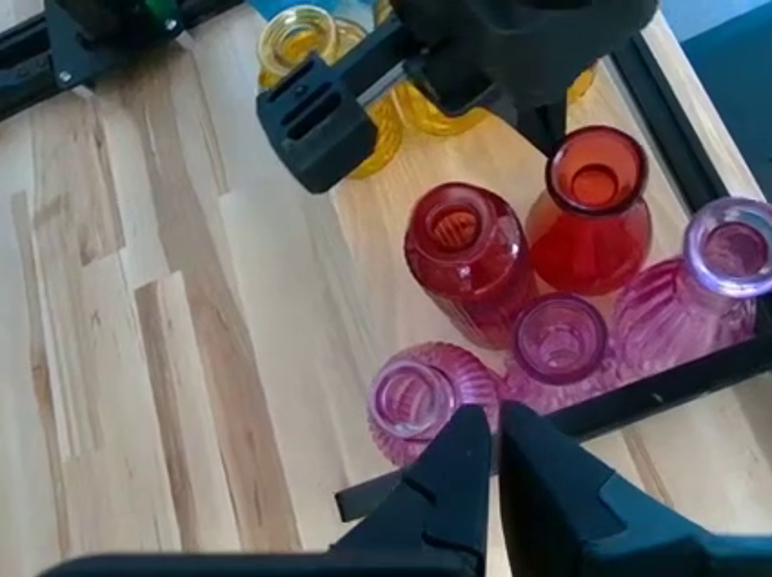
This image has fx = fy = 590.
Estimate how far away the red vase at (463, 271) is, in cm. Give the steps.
Real size: about 4.7 cm
Edges: (432, 299), (518, 224)
Size in the image = sqrt((518 - 432)^2 + (299 - 224)^2) = 114 px
Distance from the camera = focal length * real size / size in the image = 590 * 4.7 / 114 = 24.3 cm
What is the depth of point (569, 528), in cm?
6.2
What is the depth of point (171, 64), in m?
0.515
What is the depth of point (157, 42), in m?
0.501
